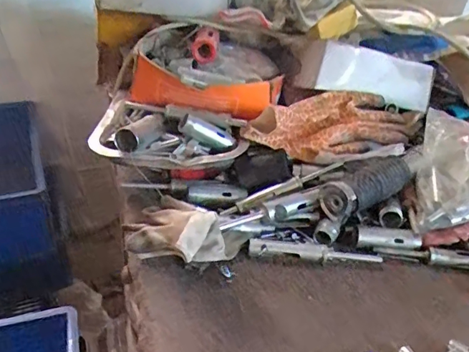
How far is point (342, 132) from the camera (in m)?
0.538
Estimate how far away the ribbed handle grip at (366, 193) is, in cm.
51.5
